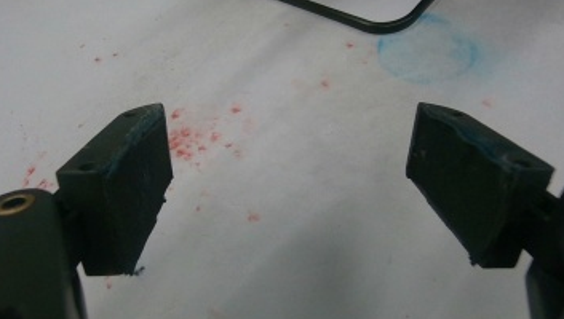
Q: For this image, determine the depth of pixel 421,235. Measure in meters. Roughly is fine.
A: 0.12m
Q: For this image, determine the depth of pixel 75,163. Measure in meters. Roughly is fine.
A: 0.07m
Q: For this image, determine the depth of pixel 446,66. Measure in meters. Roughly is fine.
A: 0.16m
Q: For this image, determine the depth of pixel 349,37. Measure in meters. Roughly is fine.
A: 0.18m
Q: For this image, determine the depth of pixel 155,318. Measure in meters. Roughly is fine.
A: 0.12m
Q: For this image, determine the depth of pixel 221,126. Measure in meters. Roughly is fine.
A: 0.17m
